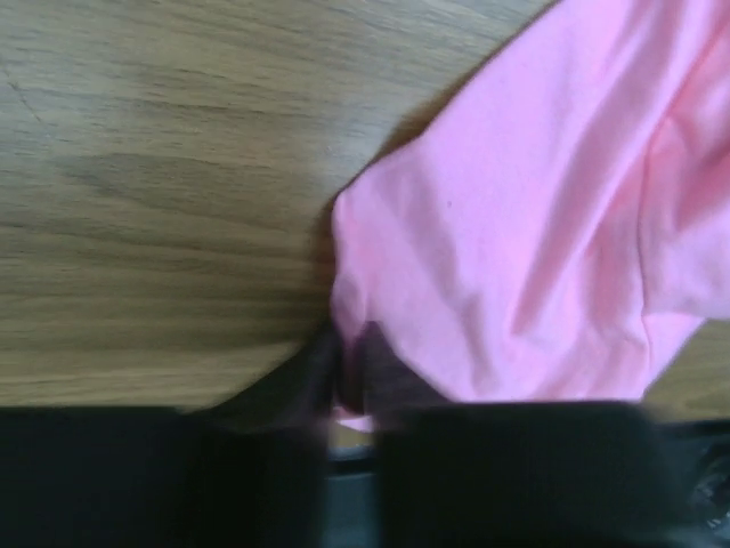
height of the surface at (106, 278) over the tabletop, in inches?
0.0

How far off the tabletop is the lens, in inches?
4.5

